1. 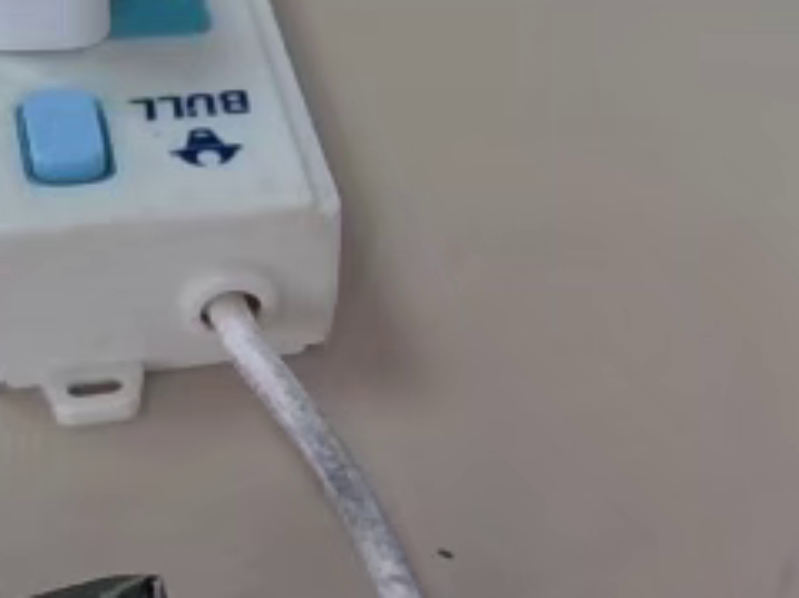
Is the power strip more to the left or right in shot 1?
Left
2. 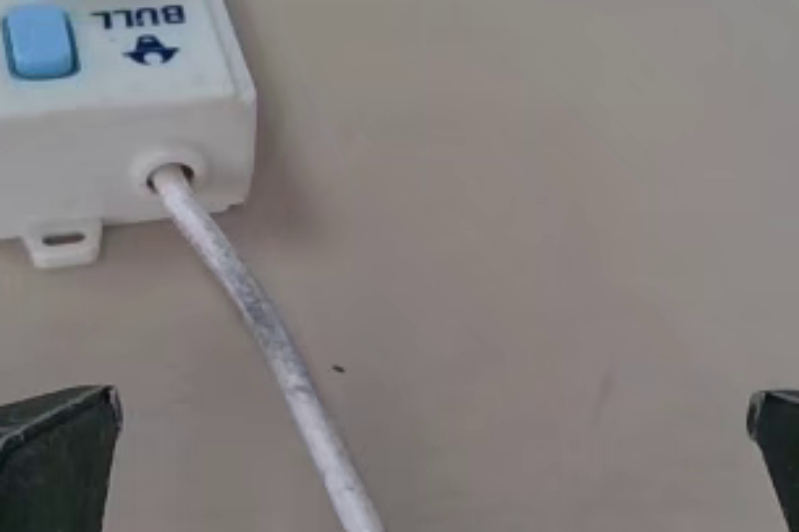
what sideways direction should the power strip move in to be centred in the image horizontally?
Right
